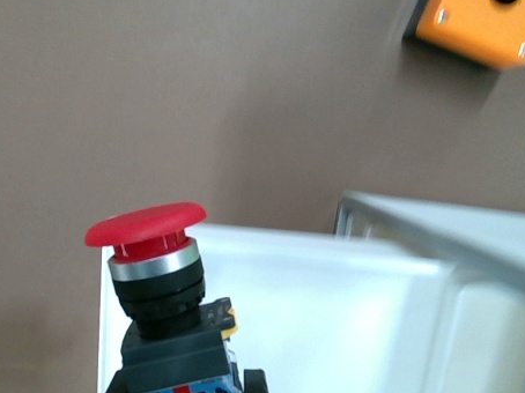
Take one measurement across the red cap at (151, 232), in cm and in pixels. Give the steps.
Actual span ≈ 3.7 cm
Endpoints: (96, 247), (203, 219)
Span in the image = √((203 - 96)² + (247 - 219)²) = 111 px
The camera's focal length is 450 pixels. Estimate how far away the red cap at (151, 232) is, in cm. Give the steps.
Distance = focal length × actual span / span in the image = 450 × 3.7 / 111 = 15.0 cm
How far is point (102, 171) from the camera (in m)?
0.411
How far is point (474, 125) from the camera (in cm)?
38.4
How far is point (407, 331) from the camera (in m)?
0.286
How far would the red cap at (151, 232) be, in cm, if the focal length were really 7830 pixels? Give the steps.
Distance = focal length × actual span / span in the image = 7830 × 3.7 / 111 = 261.0 cm
